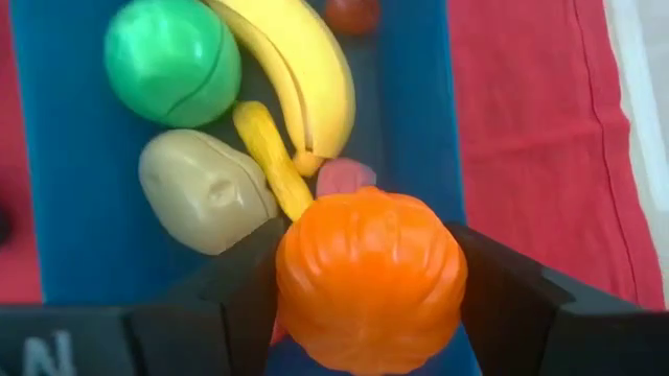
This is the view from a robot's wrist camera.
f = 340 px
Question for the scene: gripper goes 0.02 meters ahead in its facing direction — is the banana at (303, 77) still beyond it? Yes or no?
Yes.

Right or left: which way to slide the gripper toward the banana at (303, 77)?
Left.

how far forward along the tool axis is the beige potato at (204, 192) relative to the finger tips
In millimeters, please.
24 millimeters.

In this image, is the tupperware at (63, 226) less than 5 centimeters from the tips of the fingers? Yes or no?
No.

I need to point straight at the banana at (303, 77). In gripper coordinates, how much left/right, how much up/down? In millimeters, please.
Left by 23 millimeters, up by 49 millimeters.

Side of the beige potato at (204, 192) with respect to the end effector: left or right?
Left.

